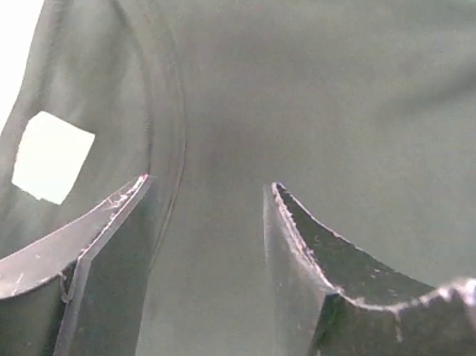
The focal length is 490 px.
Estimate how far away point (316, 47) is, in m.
0.226
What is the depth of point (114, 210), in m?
0.114
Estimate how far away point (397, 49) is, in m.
0.230
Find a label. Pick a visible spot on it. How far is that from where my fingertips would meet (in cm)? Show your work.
Where the fingertips would meet: at (208, 192), depth: about 14.9 cm
Label: at (52, 155), depth: about 21.9 cm
Forward = object depth - fingertip depth = 21.9 - 14.9 = 7.0 cm
Right of the fingertips: about -7.3 cm
Down from the fingertips: about -0.8 cm
Total distance = sqrt(forward^2 + right^2 + down^2) = sqrt(7.0^2 + (-7.3)^2 + (-0.8)^2) = 10.1 cm
